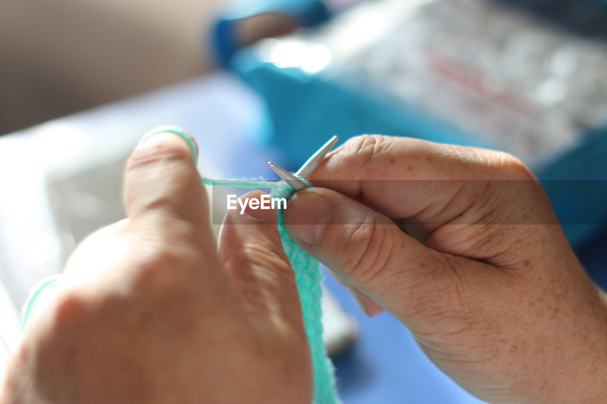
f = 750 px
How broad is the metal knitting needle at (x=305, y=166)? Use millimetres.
4 millimeters
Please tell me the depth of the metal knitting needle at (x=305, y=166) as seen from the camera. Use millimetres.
252 millimeters
